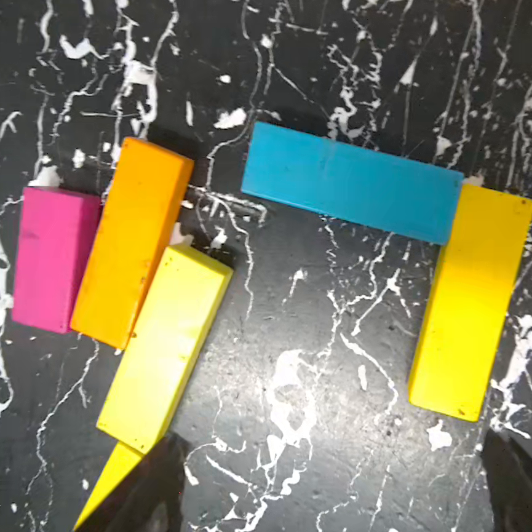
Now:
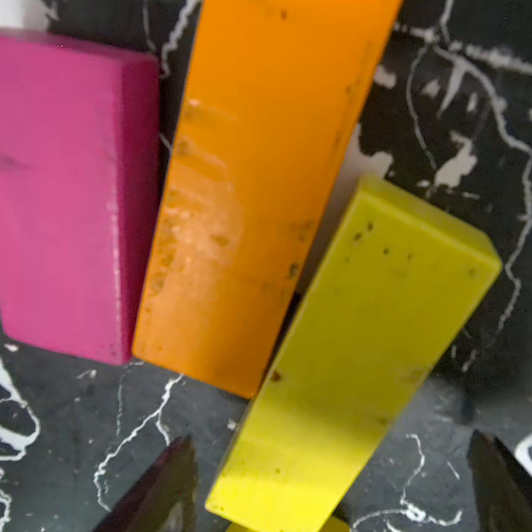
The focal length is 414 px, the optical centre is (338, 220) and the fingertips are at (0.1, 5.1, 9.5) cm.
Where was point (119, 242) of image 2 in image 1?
[72, 271]
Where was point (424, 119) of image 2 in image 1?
[204, 220]
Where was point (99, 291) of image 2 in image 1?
[60, 295]
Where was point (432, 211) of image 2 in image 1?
[201, 256]
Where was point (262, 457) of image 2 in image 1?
[125, 385]
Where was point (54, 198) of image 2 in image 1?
[48, 251]
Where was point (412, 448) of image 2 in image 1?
[215, 397]
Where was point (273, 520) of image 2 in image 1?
[131, 431]
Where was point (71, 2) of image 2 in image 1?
[69, 176]
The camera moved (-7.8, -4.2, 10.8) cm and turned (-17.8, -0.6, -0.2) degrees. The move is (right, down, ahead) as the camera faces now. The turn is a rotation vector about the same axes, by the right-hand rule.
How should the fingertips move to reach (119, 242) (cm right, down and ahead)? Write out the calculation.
Match in image 1: (72, 271)
Lens distortion: small
Corrected for the turn = (72, 271) rotated by (17.8, 0.6, 0.2) degrees = (75, 140)
Shift in y = 140 − 242 = -102 px
Pixels from centre = 140 − 220 = -80 px
Depth = (focal length × move down − pixels from centre × move ahead) / shift = (414 × (-4.2) − (-80) × 10.8) / (-102) = (-1738.8 − (-864)) / (-102) = -874.8 / (-102) = 8.6 cm
Right of the camera = (x − centre x) × depth / focal length = (119 − 338) × 8.6 / 414 = -4.5 cm
Down from the camera = (y − centre y) × depth / focal length = (242 − 220) × 8.6 / 414 = 0.5 cm
Offset = (right, down, depth) − fingertips = (-4.5, 0.5, 8.6) − (0.1, 5.1, 9.5) = (-4.6, -4.6, -0.9) cm
Between the fingers? no
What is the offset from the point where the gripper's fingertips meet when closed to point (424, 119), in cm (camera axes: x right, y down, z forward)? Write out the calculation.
Match in image 1: (204, 220)
Lens distortion: small
Corrected for the turn = (204, 220) rotated by (17.8, 0.6, 0.2) degrees = (202, 87)
Shift in x = 202 − 424 = -222 px
Pixels from centre = 202 − 338 = -136 px
Depth = (focal length × move right − pixels from centre × move ahead) / shift = (414 × (-7.8) − (-136) × 10.8) / (-222) = (-3229.2 − (-1468.8)) / (-222) = -1760.4 / (-222) = 7.9 cm
Right of the camera = (x − centre x) × depth / focal length = (424 − 338) × 7.9 / 414 = 1.6 cm
Down from the camera = (y − centre y) × depth / focal length = (119 − 220) × 7.9 / 414 = -1.9 cm
Offset = (right, down, depth) − fingertips = (1.6, -1.9, 7.9) − (0.1, 5.1, 9.5) = (1.5, -7.0, -1.6) cm
Between the fingers? no
